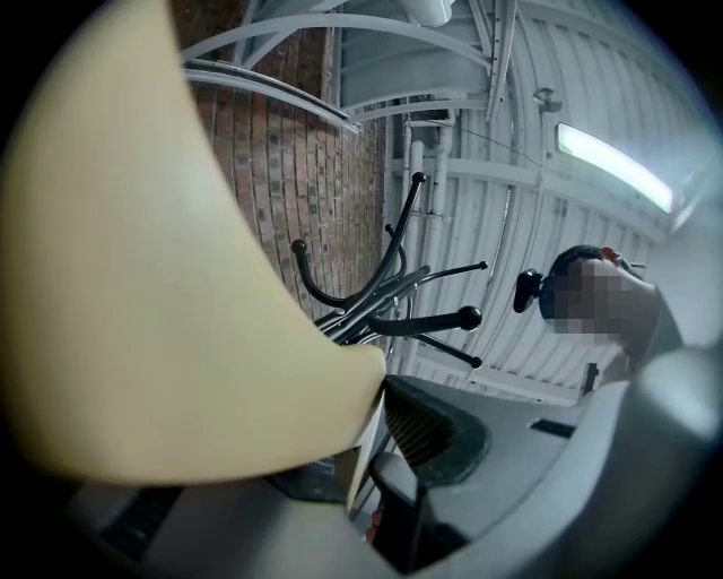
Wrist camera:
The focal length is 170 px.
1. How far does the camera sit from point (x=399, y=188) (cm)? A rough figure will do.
Approx. 129 cm.
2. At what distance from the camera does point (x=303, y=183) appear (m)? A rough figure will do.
Approx. 0.61 m.
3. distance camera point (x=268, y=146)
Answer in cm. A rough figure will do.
Approx. 43 cm.
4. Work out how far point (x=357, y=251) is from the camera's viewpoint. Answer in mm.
Approx. 1087 mm.
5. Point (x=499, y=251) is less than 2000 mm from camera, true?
Yep.
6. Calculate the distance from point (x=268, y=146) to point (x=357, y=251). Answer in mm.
Approx. 753 mm.
